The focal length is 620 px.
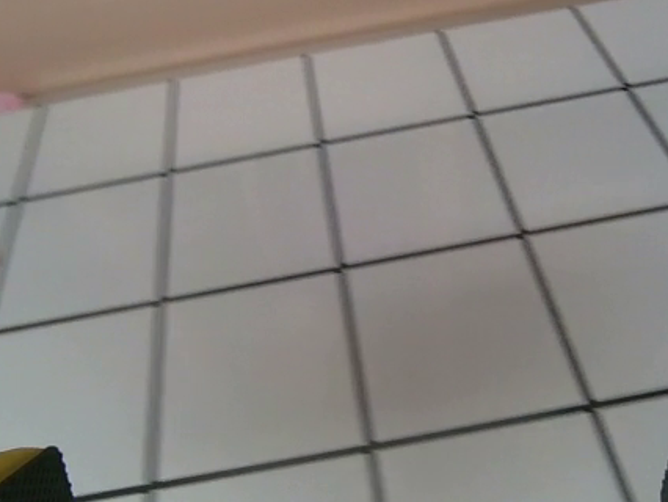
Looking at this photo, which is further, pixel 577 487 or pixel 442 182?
pixel 442 182

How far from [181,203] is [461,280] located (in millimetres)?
177

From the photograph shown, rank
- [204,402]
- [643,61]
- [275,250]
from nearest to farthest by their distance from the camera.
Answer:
[204,402], [275,250], [643,61]

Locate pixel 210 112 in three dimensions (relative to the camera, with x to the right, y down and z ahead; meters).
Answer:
(-0.085, -0.096, 0.432)

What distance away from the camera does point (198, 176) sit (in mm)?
395

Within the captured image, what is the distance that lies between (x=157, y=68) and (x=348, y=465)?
0.343 m

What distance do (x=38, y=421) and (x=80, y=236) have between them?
117 millimetres

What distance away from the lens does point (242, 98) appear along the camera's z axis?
437mm

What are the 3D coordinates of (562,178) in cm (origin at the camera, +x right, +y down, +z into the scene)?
(13.2, -4.2, 35.3)

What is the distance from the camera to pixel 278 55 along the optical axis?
18.30 inches

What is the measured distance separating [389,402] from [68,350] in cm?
17.2

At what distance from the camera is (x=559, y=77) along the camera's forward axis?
0.406 meters

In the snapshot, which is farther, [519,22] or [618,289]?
[519,22]

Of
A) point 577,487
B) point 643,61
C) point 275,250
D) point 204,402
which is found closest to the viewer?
point 577,487

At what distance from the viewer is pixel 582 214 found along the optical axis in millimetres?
336

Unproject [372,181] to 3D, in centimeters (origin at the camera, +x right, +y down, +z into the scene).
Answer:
(2.3, -4.2, 37.2)

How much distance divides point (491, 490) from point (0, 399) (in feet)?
0.799

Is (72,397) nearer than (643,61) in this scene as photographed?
Yes

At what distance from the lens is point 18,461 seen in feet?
0.271

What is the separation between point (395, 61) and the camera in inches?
17.26

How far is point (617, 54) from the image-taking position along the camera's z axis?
41.2 cm

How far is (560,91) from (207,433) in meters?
0.300

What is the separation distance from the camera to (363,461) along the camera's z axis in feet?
0.891
